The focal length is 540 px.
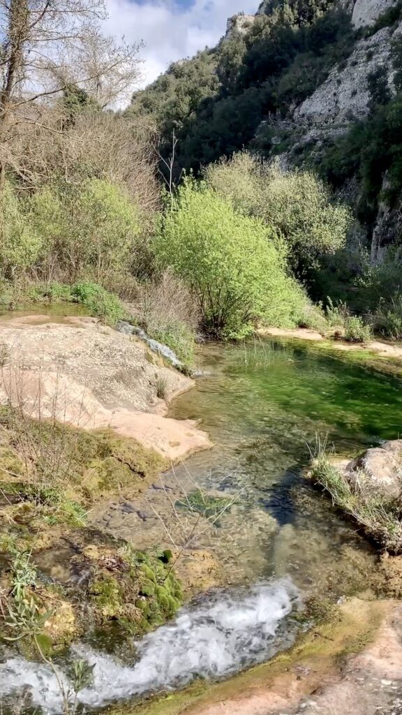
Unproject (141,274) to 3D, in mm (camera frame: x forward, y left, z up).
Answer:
(22109, 2465, 3446)

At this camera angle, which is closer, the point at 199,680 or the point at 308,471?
the point at 199,680

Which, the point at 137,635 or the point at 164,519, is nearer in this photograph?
the point at 137,635

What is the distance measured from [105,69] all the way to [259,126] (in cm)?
4837

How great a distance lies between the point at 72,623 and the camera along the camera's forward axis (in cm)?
449

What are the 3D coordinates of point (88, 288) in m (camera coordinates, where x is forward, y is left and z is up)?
(17.53, 3.67, 2.25)

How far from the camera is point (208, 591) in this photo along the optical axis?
5.24m

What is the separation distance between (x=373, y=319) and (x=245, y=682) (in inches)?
775

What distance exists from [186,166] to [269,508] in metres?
61.3

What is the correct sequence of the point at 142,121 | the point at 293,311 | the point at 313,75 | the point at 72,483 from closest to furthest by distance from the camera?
the point at 72,483 < the point at 293,311 < the point at 142,121 < the point at 313,75

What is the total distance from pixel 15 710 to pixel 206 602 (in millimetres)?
1928

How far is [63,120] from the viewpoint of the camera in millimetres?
15852

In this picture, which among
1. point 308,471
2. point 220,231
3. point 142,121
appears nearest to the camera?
point 308,471

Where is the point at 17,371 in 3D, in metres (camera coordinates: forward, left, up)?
(8.71, 2.98, -0.23)

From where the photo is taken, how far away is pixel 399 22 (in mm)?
51719

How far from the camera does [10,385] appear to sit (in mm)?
7141

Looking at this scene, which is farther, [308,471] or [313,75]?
[313,75]

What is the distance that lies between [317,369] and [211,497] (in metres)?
9.22

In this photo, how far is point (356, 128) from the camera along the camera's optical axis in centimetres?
3966

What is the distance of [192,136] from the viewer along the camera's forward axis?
210ft

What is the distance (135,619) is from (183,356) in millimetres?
10023

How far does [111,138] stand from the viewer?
106 ft

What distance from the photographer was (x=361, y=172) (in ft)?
118
